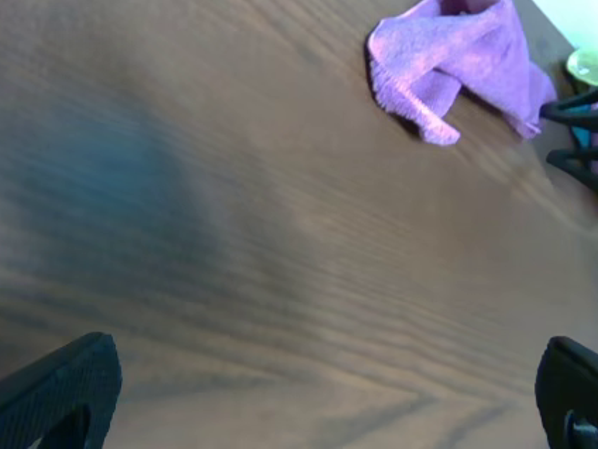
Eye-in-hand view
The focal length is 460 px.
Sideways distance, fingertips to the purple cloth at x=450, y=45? 9.0 cm to the right
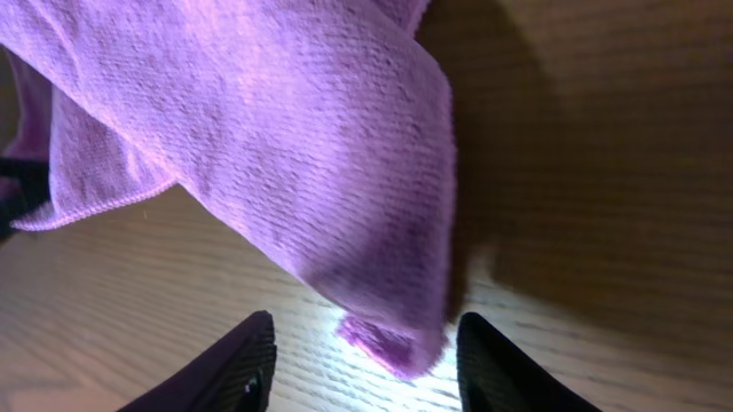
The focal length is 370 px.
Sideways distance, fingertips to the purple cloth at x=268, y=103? 3.0 cm to the left
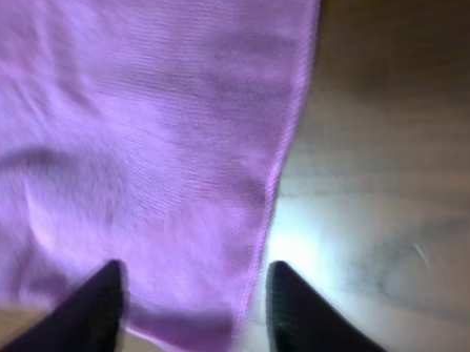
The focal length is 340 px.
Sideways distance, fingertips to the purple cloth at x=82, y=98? 6.4 cm to the left
